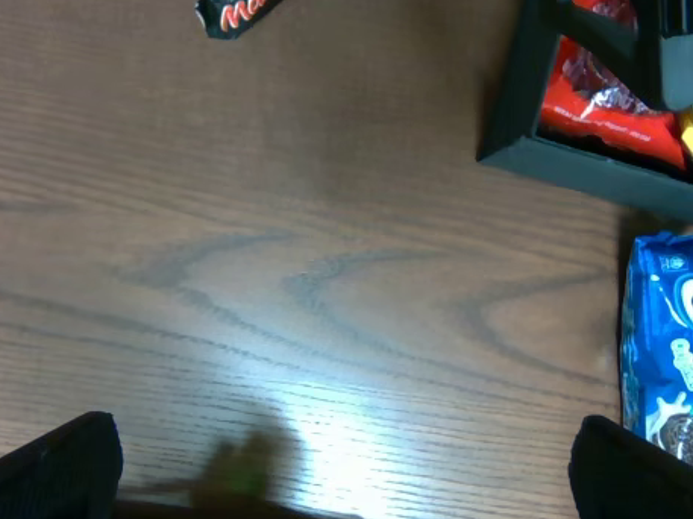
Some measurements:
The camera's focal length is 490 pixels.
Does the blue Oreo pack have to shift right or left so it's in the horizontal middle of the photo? Left
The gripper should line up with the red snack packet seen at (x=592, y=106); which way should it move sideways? Right
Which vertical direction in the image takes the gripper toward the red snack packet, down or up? Up
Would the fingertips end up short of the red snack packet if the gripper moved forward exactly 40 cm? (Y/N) N
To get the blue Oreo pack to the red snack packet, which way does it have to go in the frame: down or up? Up
